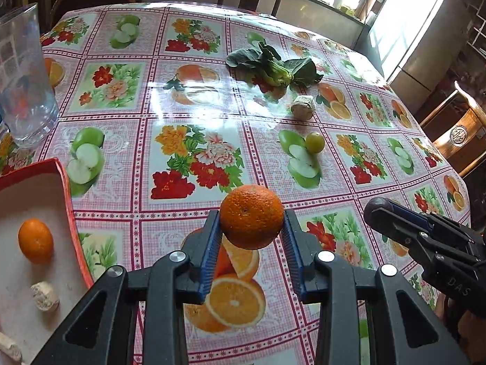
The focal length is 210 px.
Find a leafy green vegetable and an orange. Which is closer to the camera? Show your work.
Leafy green vegetable: at (278, 72), depth ≈ 31.1 cm
Orange: at (250, 212), depth ≈ 10.5 cm
Comparison: 10.5 < 31.1
Closer to the camera: orange
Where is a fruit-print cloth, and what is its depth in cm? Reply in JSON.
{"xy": [191, 129], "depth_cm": 23.3}
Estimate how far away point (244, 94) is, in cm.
30.2
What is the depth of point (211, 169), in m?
0.21
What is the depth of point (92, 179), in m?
0.16
